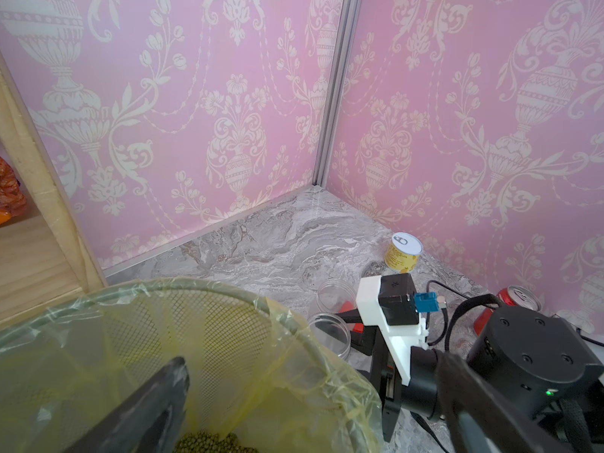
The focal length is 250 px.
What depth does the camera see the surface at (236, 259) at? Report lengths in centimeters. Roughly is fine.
about 58 cm
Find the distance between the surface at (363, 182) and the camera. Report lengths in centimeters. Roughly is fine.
about 82 cm
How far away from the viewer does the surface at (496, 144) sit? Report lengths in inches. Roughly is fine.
about 21 in
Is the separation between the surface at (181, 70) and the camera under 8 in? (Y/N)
N
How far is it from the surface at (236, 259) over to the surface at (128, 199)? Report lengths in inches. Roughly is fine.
about 9 in
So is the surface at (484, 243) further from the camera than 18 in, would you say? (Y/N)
Y
